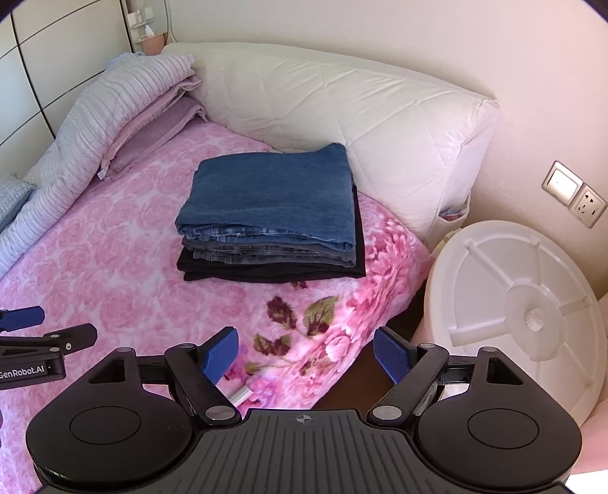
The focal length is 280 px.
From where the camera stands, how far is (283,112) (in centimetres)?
63.1

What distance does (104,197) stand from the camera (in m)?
0.707

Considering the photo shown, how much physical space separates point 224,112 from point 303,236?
24.77 inches

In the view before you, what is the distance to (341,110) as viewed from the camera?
0.531 meters

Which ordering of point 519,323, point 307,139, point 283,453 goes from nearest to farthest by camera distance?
1. point 283,453
2. point 519,323
3. point 307,139

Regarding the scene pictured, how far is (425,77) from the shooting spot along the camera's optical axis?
1.467 feet

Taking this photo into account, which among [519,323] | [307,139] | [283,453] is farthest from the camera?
[307,139]

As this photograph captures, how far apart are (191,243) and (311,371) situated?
1.020ft

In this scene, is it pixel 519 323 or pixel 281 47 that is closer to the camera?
pixel 519 323

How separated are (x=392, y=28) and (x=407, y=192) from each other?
41.7cm

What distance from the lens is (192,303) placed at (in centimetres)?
48.6

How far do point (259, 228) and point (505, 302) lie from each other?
0.465m

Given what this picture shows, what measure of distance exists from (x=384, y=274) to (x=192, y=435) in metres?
0.495

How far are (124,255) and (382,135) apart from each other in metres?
0.630

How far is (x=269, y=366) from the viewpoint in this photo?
417mm

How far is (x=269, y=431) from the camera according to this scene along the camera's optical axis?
5.2 cm

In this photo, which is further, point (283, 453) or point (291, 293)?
point (291, 293)

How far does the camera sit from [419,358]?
0.093 metres

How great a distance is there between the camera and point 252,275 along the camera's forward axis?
1.616 feet

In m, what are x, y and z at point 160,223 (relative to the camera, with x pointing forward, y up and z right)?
(0.625, 0.102, -0.360)

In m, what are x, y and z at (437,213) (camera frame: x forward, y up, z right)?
(0.577, 0.114, 0.290)

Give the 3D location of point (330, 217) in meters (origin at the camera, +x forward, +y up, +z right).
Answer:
(0.450, 0.076, 0.036)
